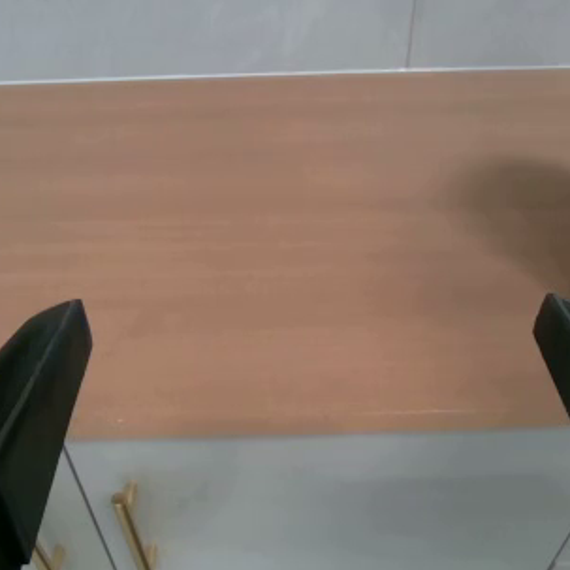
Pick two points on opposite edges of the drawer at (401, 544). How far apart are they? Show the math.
Real span ≈ 40.0 cm
Endpoints: (110, 552), (562, 540)
Span in pixels = √((562 - 110)² + (552 - 540)²) = 452 px
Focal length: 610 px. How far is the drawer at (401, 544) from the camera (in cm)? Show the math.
Depth = focal length × real span / span in pixels = 610 × 40.0 / 452 = 54.0 cm
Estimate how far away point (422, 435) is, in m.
0.398
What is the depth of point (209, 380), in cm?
40.9
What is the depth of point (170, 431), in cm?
38.6
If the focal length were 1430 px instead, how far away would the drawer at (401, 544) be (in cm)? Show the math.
Depth = focal length × real span / span in pixels = 1430 × 40.0 / 452 = 126.5 cm
